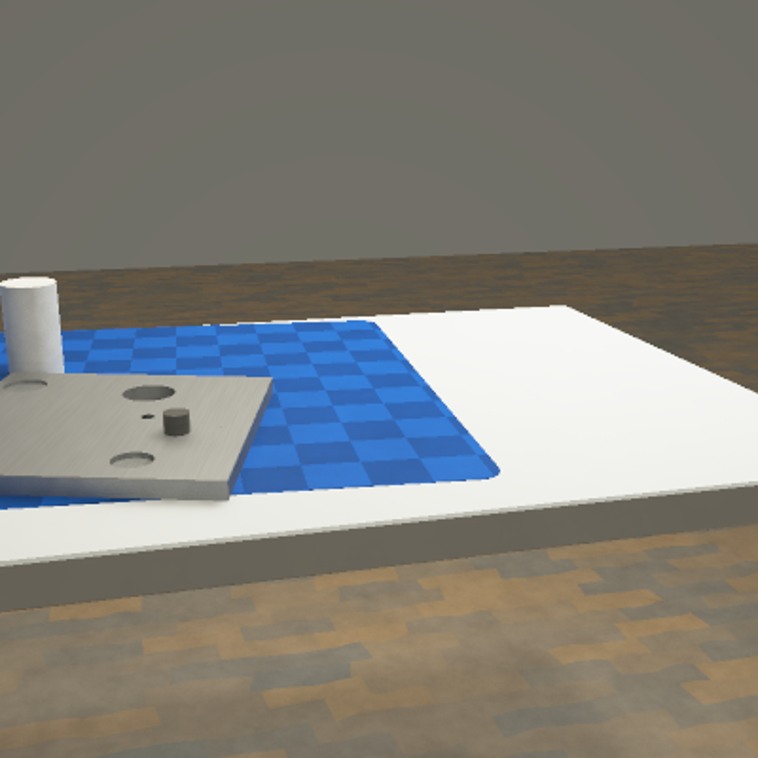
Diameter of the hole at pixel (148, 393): 0.039 m
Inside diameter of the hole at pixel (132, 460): 0.028 m
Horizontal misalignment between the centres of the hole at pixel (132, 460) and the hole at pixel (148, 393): 0.139 m
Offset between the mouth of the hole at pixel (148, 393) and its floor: 0.010 m
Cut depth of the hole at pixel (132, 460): 0.004 m
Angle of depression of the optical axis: 17°
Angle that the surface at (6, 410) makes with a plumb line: 90°
